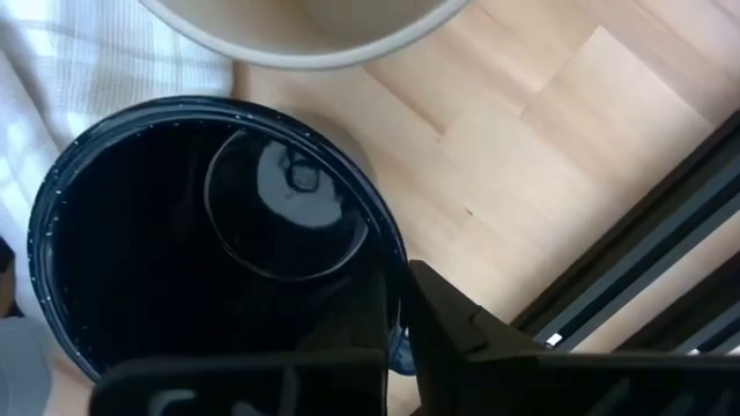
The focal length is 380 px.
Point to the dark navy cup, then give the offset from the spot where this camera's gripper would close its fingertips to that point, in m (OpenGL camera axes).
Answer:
[208, 231], offset (-0.073, 0.011, -0.040)

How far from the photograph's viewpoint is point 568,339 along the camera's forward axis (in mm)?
178

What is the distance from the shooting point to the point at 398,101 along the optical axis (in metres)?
0.168

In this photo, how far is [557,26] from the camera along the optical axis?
6.09 inches

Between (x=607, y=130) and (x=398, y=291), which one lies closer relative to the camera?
(x=398, y=291)

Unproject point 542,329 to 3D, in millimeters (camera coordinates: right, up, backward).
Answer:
(83, -56, -177)

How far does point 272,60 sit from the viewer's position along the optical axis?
63 mm

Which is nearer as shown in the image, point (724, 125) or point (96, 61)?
point (96, 61)

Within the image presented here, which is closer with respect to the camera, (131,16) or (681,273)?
(131,16)

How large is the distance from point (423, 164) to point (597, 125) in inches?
3.10

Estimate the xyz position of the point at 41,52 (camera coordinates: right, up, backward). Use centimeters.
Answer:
(-11.2, 5.5, -12.9)

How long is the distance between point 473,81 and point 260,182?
10.1cm

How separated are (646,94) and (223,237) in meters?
0.189

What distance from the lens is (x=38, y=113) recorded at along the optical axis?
5.07 inches

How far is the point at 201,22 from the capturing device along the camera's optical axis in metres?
0.064

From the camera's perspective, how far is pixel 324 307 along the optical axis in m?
0.151

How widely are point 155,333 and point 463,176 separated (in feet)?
0.456

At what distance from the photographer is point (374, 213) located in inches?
3.51
